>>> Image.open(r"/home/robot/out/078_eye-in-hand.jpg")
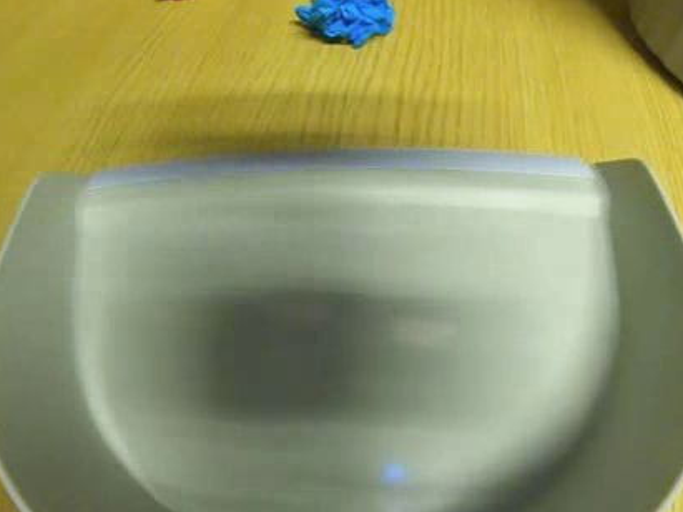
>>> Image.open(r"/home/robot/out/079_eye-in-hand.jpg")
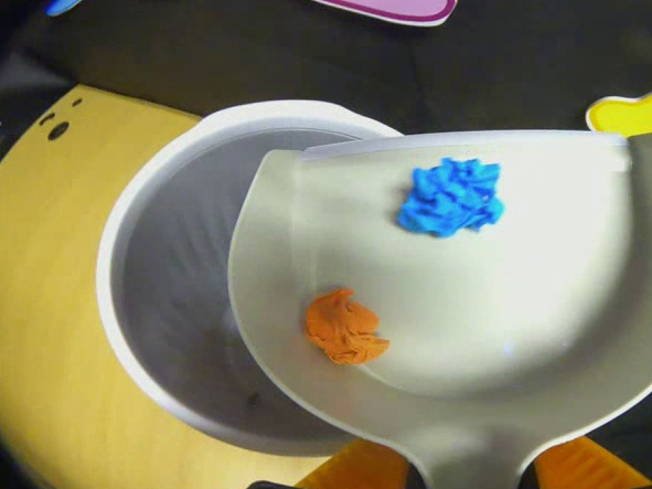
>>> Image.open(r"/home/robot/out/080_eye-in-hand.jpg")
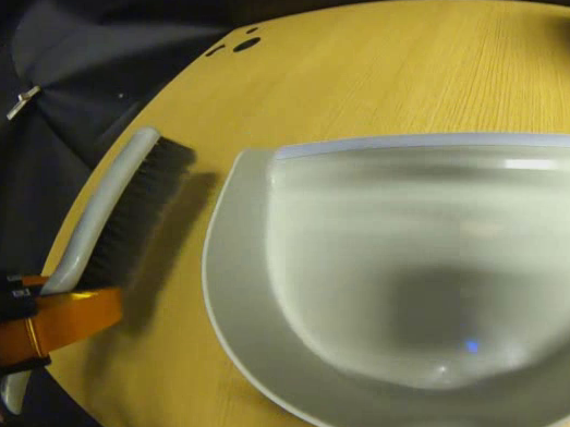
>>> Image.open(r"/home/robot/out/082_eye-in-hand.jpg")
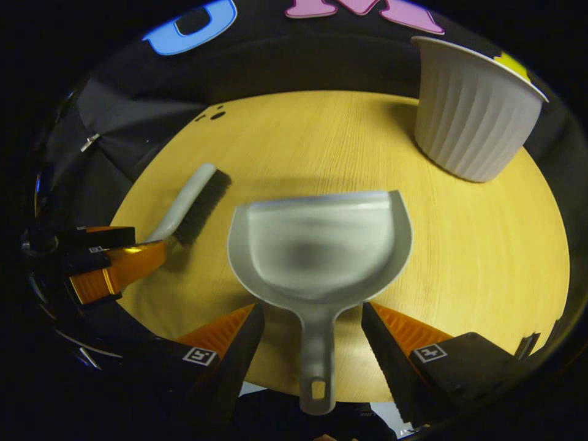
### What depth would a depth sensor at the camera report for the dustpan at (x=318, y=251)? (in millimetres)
204

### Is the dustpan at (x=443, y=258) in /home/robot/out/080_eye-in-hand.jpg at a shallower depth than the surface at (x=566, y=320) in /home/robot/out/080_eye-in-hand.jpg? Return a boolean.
False

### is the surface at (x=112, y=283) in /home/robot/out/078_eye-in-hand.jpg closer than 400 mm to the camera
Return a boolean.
True

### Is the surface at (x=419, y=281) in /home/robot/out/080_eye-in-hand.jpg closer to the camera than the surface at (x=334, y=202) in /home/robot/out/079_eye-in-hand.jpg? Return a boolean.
True

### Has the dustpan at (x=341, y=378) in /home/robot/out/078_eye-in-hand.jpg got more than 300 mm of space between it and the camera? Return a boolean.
False

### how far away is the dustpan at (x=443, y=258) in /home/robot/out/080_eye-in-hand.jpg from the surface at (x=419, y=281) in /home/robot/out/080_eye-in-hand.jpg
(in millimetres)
18

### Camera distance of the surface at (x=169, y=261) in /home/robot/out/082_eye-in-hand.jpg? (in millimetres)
250

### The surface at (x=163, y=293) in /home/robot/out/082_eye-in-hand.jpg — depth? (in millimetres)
226

